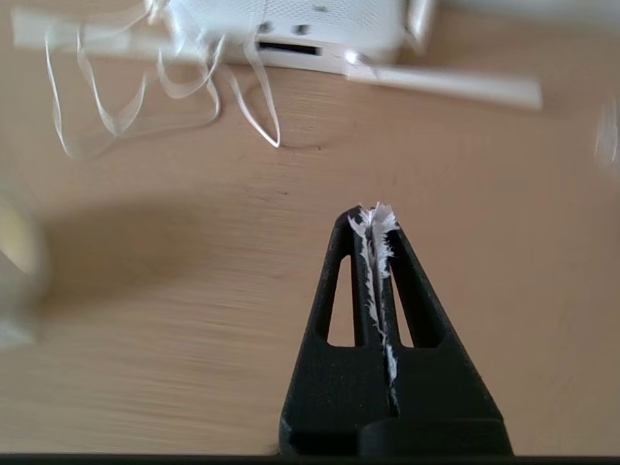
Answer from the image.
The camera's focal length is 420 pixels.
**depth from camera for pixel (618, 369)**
around 284 millimetres

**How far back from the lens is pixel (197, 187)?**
around 330 millimetres

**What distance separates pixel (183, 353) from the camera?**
around 278 millimetres

